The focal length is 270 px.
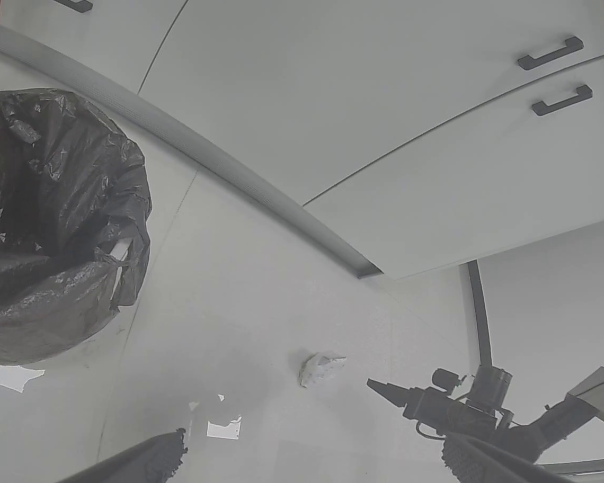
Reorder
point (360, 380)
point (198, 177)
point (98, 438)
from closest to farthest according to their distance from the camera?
1. point (98, 438)
2. point (198, 177)
3. point (360, 380)

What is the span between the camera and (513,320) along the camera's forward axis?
1789 millimetres

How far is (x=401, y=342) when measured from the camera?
96.1 centimetres

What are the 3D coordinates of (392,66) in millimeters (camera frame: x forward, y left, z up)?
(364, -124, 256)

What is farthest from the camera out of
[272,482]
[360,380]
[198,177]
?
[360,380]

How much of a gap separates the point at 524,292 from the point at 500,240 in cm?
185.6

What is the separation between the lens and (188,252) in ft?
1.689

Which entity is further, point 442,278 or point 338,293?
point 442,278

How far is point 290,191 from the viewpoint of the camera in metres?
0.597

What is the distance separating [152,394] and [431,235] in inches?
26.08

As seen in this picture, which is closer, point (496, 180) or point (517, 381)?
point (496, 180)

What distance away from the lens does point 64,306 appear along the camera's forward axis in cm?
16.3

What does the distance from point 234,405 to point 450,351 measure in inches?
53.26

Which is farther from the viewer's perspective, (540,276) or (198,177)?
(540,276)

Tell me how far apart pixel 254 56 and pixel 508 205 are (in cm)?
54.6

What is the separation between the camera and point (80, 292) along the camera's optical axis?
0.173 m

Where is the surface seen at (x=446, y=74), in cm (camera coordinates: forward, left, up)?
(35.1, -20.1, 25.1)

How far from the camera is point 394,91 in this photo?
0.393m

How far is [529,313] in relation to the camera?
5.625ft

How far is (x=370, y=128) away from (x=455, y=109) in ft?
0.460

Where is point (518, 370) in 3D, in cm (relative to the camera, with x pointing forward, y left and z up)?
(154.9, -164.7, -88.5)

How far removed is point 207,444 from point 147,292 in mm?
285

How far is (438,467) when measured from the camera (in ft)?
2.803
